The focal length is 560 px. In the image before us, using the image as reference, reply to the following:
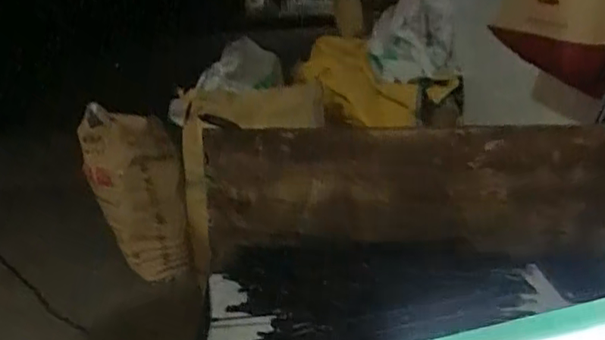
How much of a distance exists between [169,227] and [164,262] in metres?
0.121

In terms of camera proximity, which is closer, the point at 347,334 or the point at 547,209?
the point at 347,334

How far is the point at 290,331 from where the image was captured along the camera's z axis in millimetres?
486

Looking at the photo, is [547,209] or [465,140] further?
[547,209]

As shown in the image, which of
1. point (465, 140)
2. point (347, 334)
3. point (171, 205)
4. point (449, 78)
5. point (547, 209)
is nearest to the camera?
point (347, 334)

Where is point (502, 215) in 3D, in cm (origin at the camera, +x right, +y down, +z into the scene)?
(22.4, 5.1, 62.7)

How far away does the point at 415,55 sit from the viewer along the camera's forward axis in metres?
1.245

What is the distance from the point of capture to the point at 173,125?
148.9cm

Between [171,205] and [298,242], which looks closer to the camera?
[298,242]

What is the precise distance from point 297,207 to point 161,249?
119.2 centimetres

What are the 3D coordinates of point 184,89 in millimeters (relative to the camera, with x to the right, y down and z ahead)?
(-288, -196, 1366)

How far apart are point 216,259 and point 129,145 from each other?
1.098 m

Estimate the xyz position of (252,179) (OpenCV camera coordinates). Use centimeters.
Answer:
(-4.9, 0.9, 54.8)

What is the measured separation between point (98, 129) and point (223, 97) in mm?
449

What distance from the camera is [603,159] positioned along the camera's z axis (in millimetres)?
578

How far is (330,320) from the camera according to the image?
1.621ft

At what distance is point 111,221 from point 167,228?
184 mm

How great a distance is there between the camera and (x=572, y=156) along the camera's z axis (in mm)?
576

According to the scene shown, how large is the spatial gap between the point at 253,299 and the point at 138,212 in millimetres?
1166

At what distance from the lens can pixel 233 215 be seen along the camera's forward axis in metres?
0.574

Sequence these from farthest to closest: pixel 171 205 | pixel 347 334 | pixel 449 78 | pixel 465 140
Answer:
pixel 171 205, pixel 449 78, pixel 465 140, pixel 347 334

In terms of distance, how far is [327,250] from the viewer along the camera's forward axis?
565 millimetres

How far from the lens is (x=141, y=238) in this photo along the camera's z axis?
1652mm
